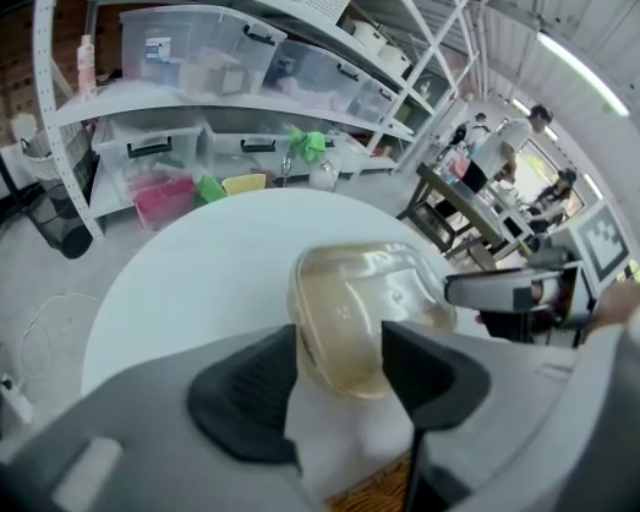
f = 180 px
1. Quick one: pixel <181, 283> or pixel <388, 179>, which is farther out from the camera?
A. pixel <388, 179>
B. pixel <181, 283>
A.
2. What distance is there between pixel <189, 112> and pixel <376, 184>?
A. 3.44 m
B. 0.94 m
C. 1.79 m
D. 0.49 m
C.
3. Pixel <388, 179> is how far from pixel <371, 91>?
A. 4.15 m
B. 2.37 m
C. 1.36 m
C.
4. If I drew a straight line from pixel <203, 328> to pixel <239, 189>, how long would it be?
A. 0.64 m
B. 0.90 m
B.
